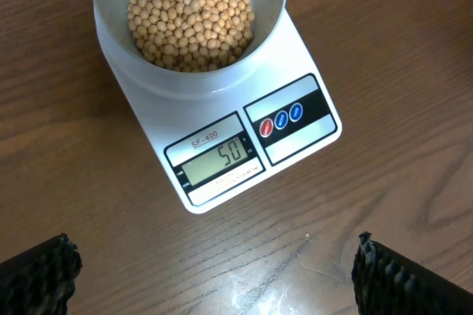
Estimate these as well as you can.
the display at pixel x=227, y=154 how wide About 0.7 in across.
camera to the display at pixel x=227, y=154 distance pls About 9.3 in.
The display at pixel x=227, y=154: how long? It comes to about 2.1 in.
